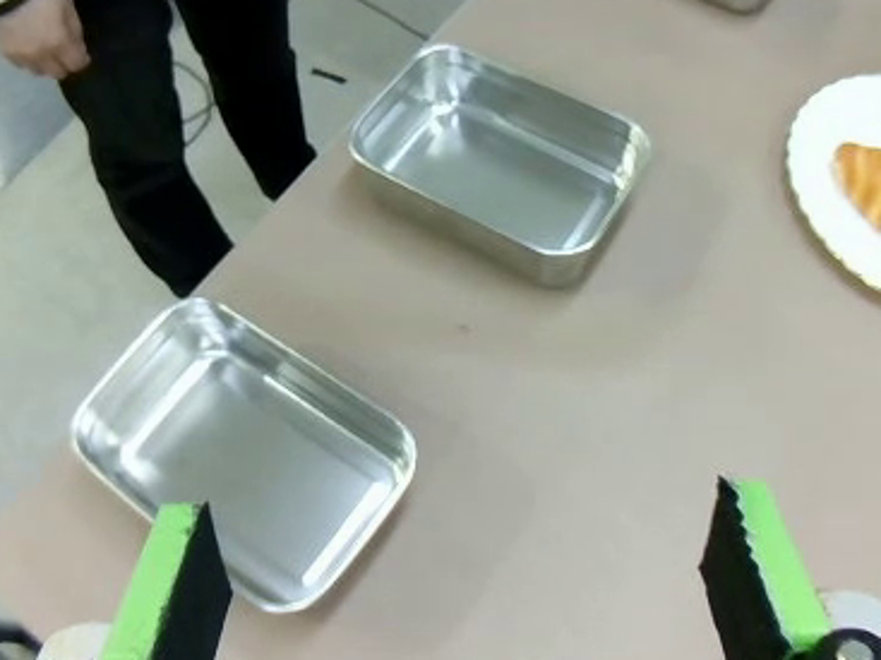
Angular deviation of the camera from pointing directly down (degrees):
27
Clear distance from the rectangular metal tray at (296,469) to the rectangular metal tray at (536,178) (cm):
12
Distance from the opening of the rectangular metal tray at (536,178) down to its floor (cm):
5
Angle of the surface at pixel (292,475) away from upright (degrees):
90
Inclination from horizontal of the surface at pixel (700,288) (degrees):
0
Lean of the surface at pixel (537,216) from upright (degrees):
87
